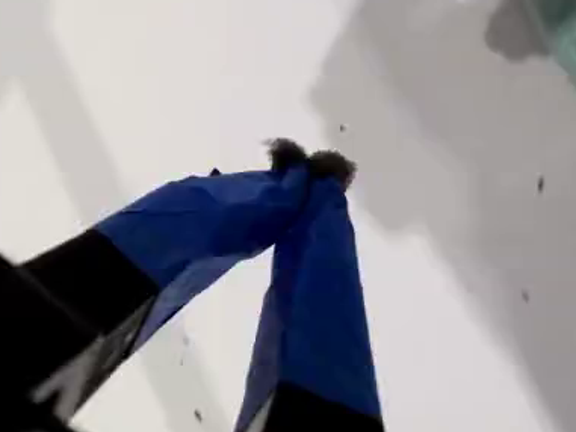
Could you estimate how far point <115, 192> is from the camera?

0.280 meters.

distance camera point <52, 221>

0.309 meters.

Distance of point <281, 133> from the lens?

0.222 meters.

